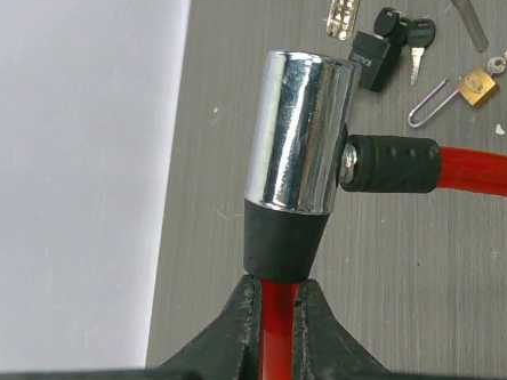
**Question:** Dragging the brass padlock to the left in the image: away from the centre or toward the centre?
**Answer:** toward the centre

**Question:** Were both items moved onto the same ray from the camera without changing their distances, which would be the occluder, the key at pixel column 424, row 26 or the chrome cylinder at pixel column 310, row 86?
**Answer:** the chrome cylinder

**Question:** If someone blew on the brass padlock from the side facing the middle of the photo, which way would it drift in the image, right or left?
**Answer:** right

**Question:** Pulled directly away from the camera, would the chrome cylinder at pixel column 310, row 86 lead the way ahead of the brass padlock?
**Answer:** no

**Question:** Taking x as the pixel column, increasing rightward, which object would argmin over x return: the chrome cylinder at pixel column 310, row 86 or the key at pixel column 424, row 26?
**Answer:** the chrome cylinder

**Question:** In the camera image, the key at pixel column 424, row 26 is absent from which side of the chrome cylinder at pixel column 310, row 86: left or right?
**Answer:** left

